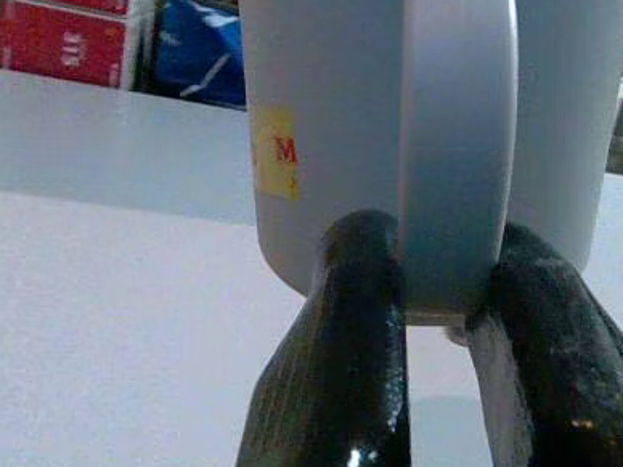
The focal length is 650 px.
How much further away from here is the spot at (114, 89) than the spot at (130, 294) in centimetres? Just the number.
50.7
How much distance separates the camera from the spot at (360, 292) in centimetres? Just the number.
7.6
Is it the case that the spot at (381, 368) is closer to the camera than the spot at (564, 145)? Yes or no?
yes
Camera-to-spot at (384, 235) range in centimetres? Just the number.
9.3
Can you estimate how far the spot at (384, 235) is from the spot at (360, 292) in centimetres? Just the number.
1.8
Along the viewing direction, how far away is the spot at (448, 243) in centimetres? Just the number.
8.2
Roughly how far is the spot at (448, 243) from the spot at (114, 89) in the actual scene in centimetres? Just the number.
87.0
